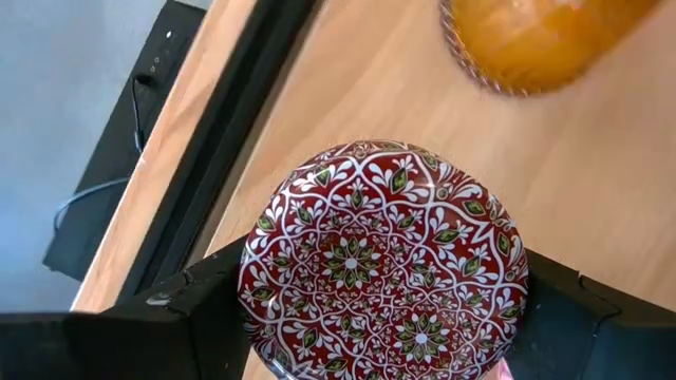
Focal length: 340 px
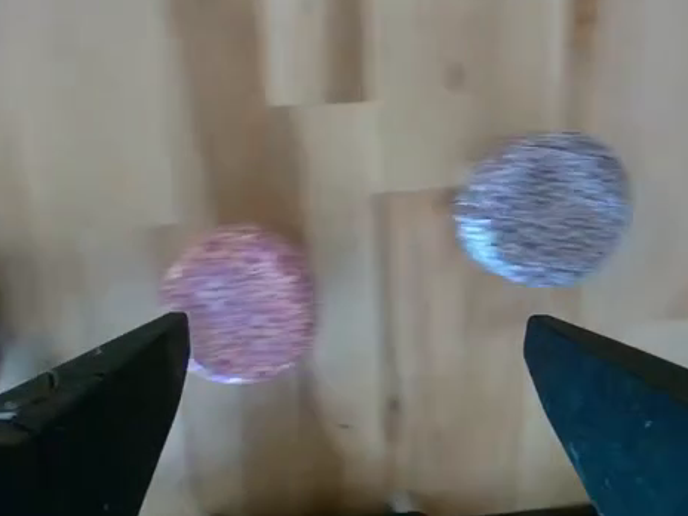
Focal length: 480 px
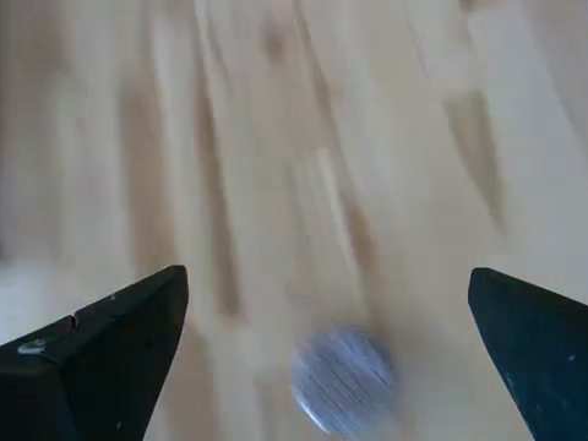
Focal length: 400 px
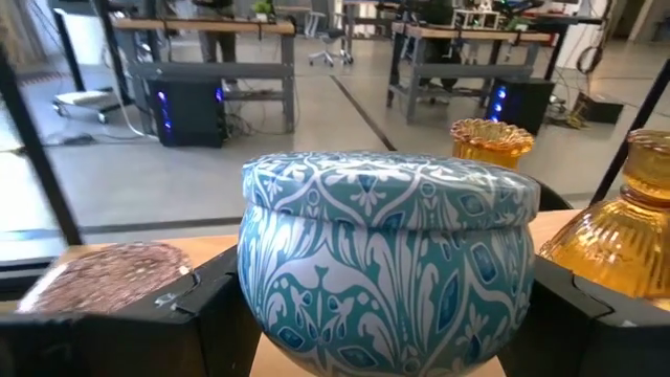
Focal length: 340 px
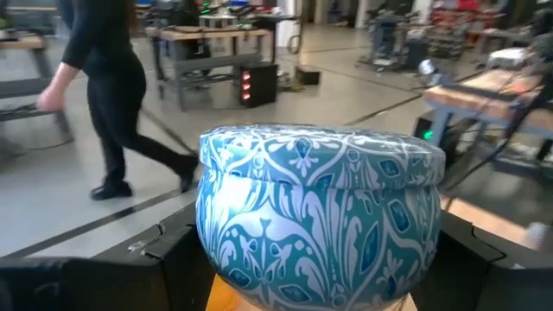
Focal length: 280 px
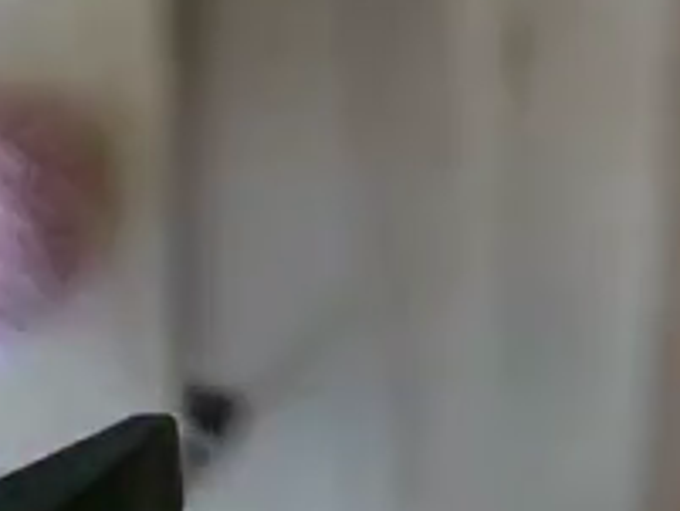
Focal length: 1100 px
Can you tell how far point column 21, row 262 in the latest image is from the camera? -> Somewhere near 24.2 centimetres.
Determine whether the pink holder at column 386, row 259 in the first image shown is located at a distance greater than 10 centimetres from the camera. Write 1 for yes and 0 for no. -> 0
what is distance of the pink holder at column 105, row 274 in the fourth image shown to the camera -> Maybe 14.1 centimetres.
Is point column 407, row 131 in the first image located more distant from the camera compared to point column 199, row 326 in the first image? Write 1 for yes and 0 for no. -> 1
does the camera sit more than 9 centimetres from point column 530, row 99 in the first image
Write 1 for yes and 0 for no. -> 1
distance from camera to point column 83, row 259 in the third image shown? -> I'd say 33.5 centimetres.
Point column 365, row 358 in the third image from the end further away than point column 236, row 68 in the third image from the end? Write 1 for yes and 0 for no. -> 0
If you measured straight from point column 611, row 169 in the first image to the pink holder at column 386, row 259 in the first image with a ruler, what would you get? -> 12.2 centimetres
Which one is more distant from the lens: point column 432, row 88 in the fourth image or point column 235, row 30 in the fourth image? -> Looks like point column 432, row 88 in the fourth image.
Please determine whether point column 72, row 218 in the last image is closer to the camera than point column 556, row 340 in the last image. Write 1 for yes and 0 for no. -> 1
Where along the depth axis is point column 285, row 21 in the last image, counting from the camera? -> That's 30.2 centimetres.
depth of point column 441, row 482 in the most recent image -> Looks like 31.9 centimetres.
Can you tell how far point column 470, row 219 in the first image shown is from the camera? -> Maybe 7.0 centimetres.
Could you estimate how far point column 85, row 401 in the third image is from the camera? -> Roughly 6.3 centimetres from the viewpoint.
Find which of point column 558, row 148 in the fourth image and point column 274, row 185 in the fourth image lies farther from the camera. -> Point column 558, row 148 in the fourth image is farther.
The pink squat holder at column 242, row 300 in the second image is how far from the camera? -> The pink squat holder at column 242, row 300 in the second image sits about 18.3 centimetres away.
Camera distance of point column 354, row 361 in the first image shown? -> About 7.8 centimetres.
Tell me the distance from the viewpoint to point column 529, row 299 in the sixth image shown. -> It's 30.1 centimetres away.
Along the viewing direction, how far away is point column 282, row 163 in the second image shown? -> Looks like 21.5 centimetres.
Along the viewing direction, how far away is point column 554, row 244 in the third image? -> 28.2 centimetres or so.
